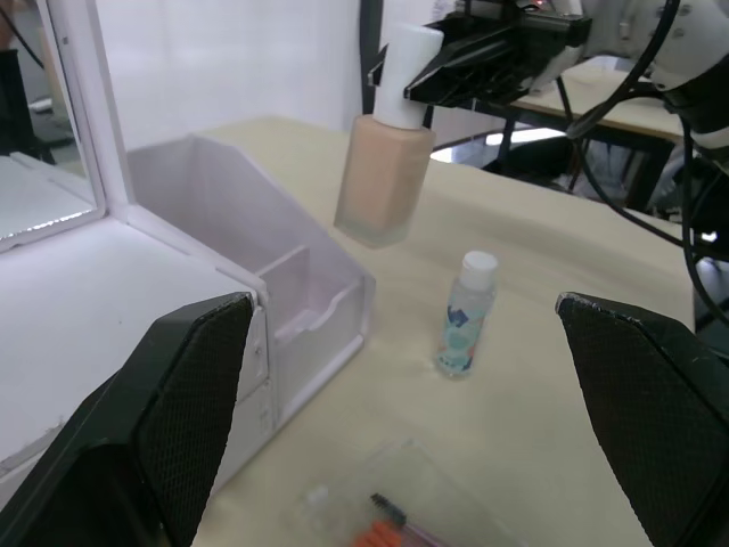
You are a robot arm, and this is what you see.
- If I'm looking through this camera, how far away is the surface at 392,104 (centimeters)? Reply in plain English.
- Seen from the camera, the surface at 392,104 lies at a depth of 24.4 centimeters.
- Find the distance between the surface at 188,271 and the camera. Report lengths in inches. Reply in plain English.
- Seen from the camera, the surface at 188,271 lies at a depth of 10.2 inches.
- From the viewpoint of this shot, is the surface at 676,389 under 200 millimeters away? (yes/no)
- Yes.
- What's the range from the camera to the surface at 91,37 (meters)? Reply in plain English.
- The z-distance from the camera to the surface at 91,37 is 0.239 meters.
